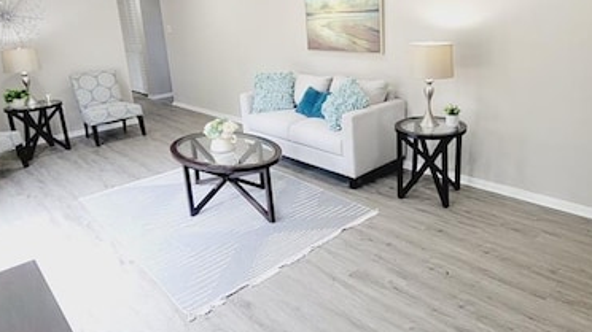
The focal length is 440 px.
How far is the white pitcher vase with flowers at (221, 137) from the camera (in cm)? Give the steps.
Endpoints: (202, 131), (240, 131)
Actual span ≈ 28.6 cm
Apparent span = 240 - 202 = 38 px
Depth = focal length * actual span / apparent span = 440 * 28.6 / 38 = 331.2 cm
